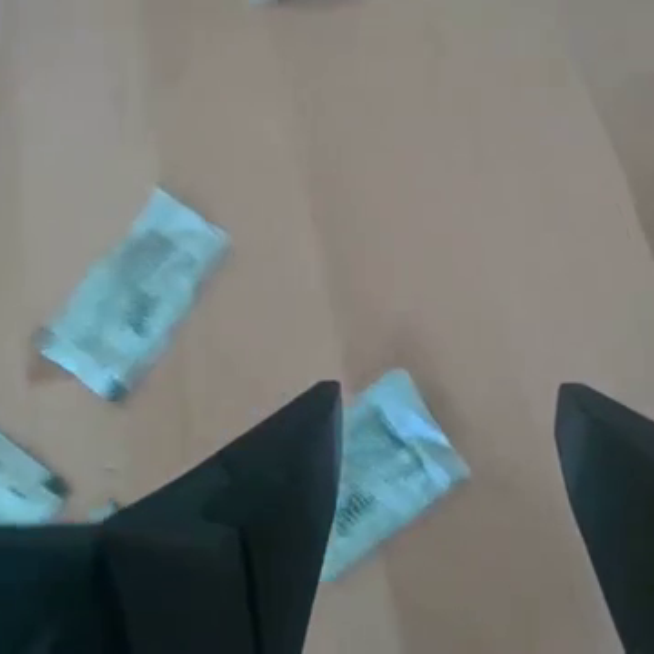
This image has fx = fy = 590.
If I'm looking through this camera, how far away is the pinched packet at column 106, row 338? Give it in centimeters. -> around 17.7 centimeters
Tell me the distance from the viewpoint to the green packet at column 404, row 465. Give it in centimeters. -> around 15.8 centimeters
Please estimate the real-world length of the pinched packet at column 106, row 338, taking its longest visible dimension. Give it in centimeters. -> around 6.0 centimeters
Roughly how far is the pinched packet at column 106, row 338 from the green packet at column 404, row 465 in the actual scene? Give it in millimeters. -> around 97 millimeters
